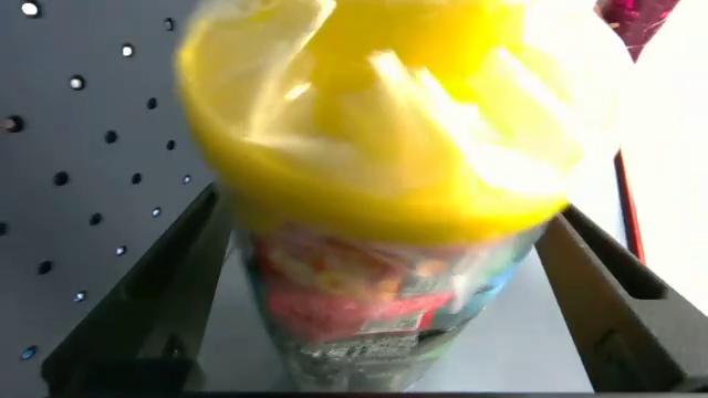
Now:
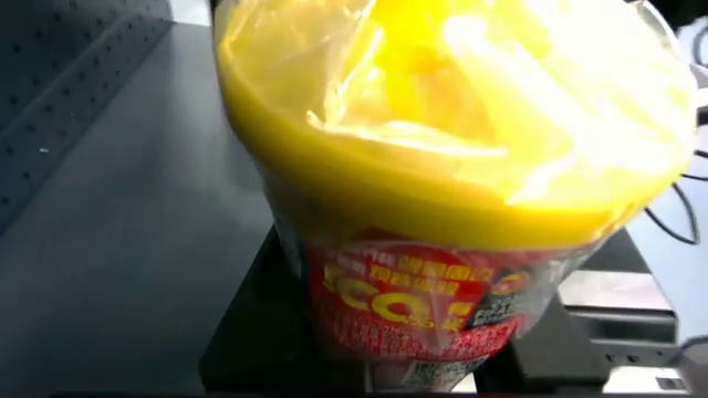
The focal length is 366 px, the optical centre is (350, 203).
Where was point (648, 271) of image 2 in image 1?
out of view
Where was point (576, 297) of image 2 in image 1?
out of view
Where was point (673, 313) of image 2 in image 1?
out of view
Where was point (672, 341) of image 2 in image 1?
out of view
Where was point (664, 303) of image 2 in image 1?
out of view
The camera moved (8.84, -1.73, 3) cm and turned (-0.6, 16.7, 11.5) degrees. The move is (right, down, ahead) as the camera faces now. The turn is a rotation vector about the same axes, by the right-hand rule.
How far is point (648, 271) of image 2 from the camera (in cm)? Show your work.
Same point in image 1: out of view, so can't triangulate
Depth ≈ 45.3 cm
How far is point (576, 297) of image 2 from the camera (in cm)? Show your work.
Same point in image 1: out of view, so can't triangulate
Depth ≈ 42.8 cm
